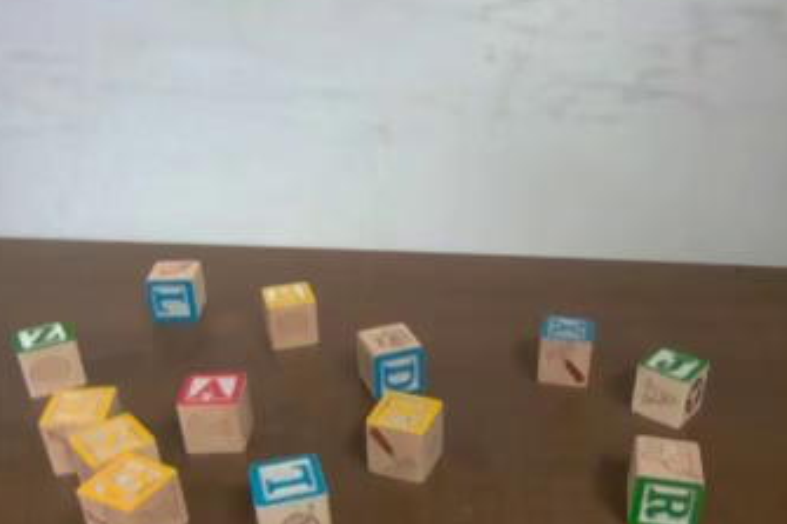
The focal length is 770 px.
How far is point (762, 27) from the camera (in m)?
0.526
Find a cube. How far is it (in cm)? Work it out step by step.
Position in the image: (287, 480)
Edge pixels: (257, 512), (326, 499)
Size in pixels = √((326 - 257)² + (512 - 499)²) = 70 px
Physical size ≈ 2.9 cm
Distance from the camera = focal length · physical size / size in pixels = 770 · 2.9 / 70 = 31.9 cm
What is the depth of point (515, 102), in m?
0.562
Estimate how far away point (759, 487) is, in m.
0.381
